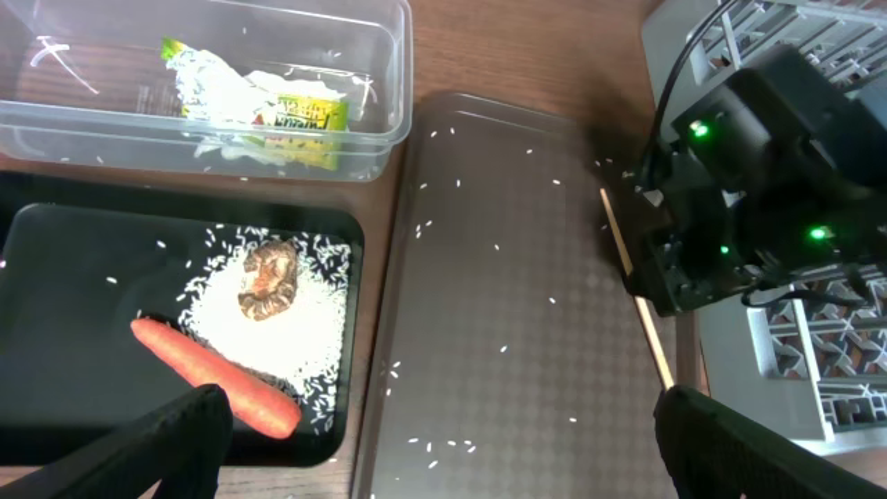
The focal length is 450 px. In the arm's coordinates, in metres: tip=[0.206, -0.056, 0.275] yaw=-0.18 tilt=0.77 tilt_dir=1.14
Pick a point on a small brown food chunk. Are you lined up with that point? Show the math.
Small brown food chunk: at (266, 297)
Going straight down, the gripper lands at: (359, 386)
Offset right in the image ≈ -0.074 m
Offset up in the image ≈ 0.064 m
Image right, in the arm's axes = (cos(yaw), sin(yaw)) = (cos(-0.18), sin(-0.18)) = (0.984, -0.179)
Image up, in the arm's axes = (-sin(yaw), cos(yaw)) = (0.179, 0.984)
Move = offset right × image right + offset up × image up = -0.074 × (0.984, -0.179) + 0.064 × (0.179, 0.984) = (-0.061, 0.076) m
New position = tip + move = (0.206, -0.056) + (-0.061, 0.076) = (0.145, 0.020) m
Distance to move = √((-0.061)² + 0.076²) = 0.097 m
Lined up (within 0.02 m)? 0.097 ≥ 0.02, so no
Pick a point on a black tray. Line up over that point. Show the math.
Black tray: at (85, 380)
Going straight down, the gripper lands at: (359, 386)
Offset right in the image ≈ -0.192 m
Offset up in the image ≈ 0.002 m
Image right, in the arm's axes = (cos(yaw), sin(yaw)) = (cos(-0.18), sin(-0.18)) = (0.984, -0.179)
Image up, in the arm's axes = (-sin(yaw), cos(yaw)) = (0.179, 0.984)
Move = offset right × image right + offset up × image up = -0.192 × (0.984, -0.179) + 0.002 × (0.179, 0.984) = (-0.189, 0.036) m
New position = tip + move = (0.206, -0.056) + (-0.189, 0.036) = (0.017, -0.020) m
Distance to move = √((-0.189)² + 0.036²) = 0.192 m
Already lined up (within 0.02 m)? 0.192 ≥ 0.02, so no
